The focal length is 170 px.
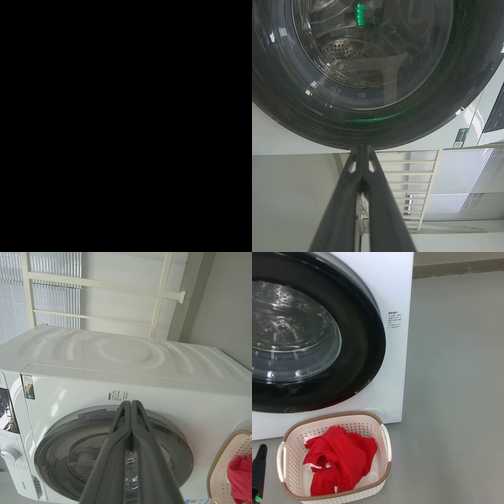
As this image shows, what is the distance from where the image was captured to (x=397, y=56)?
13.93 inches

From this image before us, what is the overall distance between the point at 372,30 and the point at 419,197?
76.12 inches

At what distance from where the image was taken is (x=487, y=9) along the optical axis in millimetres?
257

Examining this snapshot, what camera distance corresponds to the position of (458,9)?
28.1cm

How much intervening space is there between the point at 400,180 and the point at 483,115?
153.2 centimetres

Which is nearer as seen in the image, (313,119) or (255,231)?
(313,119)

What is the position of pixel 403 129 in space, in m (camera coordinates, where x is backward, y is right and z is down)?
(-0.389, 0.056, 0.007)

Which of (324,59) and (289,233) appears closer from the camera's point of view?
(324,59)

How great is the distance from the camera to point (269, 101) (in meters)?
0.33

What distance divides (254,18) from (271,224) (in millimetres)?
856

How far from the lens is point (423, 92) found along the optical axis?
0.37 meters

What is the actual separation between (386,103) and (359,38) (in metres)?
0.14

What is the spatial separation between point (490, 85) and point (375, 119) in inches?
9.92

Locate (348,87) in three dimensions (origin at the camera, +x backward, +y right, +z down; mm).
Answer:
(-390, -66, -87)

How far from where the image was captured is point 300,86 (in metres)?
0.35

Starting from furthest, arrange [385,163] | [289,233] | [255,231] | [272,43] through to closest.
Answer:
[385,163], [289,233], [255,231], [272,43]

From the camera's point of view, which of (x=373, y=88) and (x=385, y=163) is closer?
(x=373, y=88)

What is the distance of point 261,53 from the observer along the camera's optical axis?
0.957 feet

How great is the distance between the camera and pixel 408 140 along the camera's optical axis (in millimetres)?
390

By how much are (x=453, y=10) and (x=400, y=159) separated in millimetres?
1500

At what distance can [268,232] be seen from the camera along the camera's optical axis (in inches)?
28.08

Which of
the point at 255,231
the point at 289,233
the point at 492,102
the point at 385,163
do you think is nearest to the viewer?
the point at 492,102

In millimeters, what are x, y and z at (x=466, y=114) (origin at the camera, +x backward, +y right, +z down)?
(-415, 205, -26)
